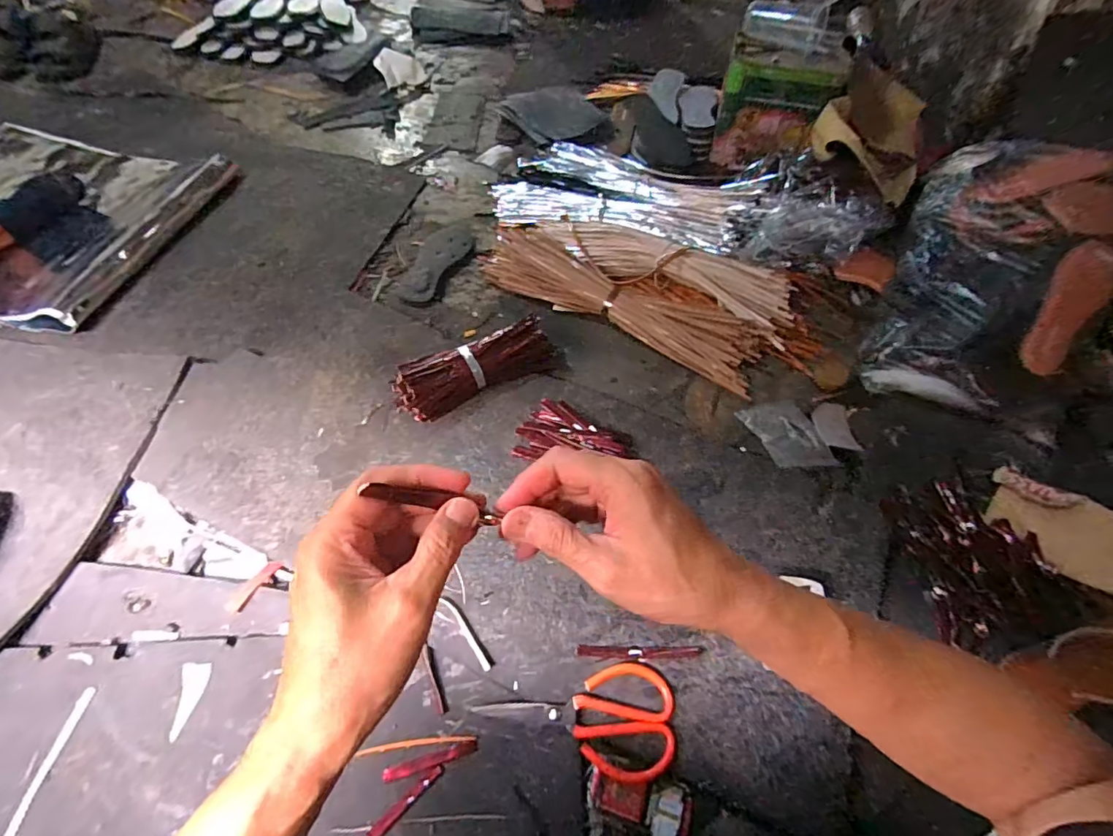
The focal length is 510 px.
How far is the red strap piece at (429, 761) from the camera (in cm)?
57.0
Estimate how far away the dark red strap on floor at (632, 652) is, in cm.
61.9
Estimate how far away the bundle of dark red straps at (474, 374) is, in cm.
82.7
